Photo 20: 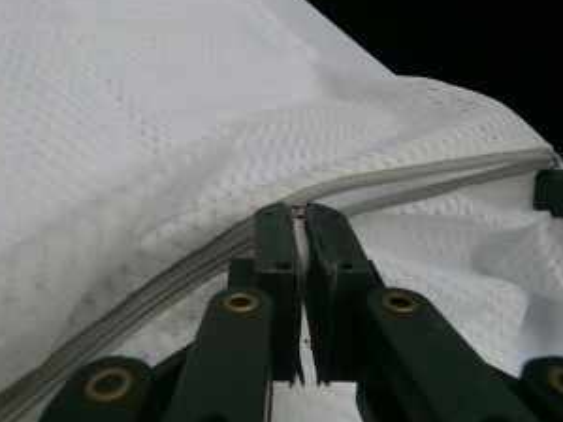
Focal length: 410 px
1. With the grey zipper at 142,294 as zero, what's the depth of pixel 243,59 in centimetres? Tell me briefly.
Roughly 17.4 cm farther from the camera.
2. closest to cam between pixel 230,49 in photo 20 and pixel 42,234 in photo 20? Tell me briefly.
Pixel 42,234 in photo 20 is closest.
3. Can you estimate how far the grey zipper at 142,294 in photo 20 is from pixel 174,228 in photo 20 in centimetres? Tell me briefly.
Close to 2.0 cm.
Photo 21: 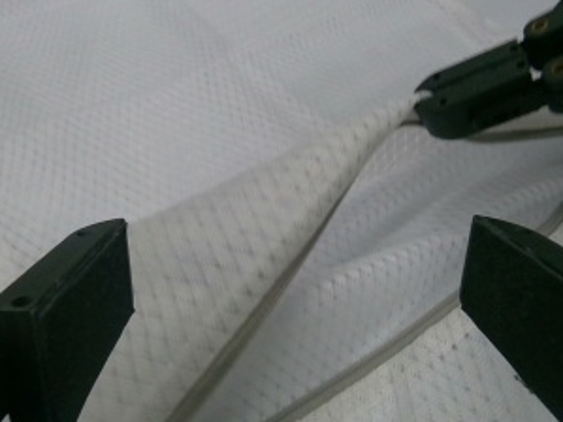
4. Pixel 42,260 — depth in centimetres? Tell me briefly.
7.5 cm, roughly.
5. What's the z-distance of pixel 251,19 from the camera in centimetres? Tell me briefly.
31.5 cm, roughly.
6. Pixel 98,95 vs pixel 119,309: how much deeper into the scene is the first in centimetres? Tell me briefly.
That's about 16.7 cm.
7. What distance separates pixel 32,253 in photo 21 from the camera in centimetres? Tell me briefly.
I'd say 18.9 cm.
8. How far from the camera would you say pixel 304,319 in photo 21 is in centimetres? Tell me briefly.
Its depth is about 17.4 cm.
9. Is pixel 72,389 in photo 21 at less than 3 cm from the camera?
No
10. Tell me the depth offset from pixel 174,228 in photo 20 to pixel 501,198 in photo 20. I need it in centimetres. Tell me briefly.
Close to 8.0 cm.
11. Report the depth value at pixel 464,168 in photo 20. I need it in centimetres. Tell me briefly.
16.8 cm.
